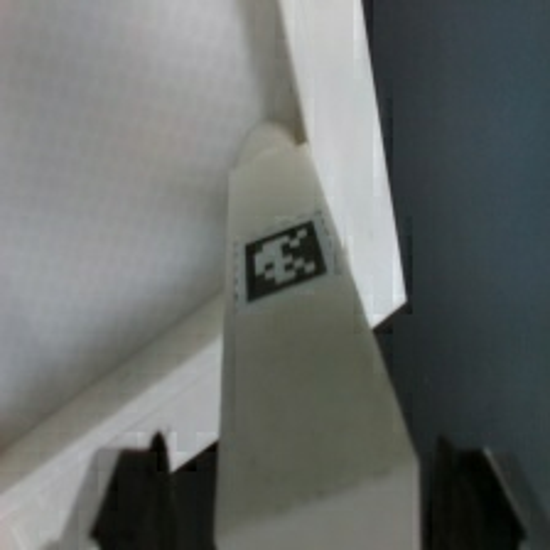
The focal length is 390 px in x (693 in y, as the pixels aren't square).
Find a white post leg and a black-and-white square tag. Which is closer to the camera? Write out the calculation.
White post leg: at (300, 369), depth ≈ 8.1 cm
Black-and-white square tag: at (286, 259), depth ≈ 10.7 cm
Comparison: 8.1 < 10.7
Closer: white post leg
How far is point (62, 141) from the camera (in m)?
0.168
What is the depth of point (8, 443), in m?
0.199
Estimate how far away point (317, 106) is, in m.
0.152
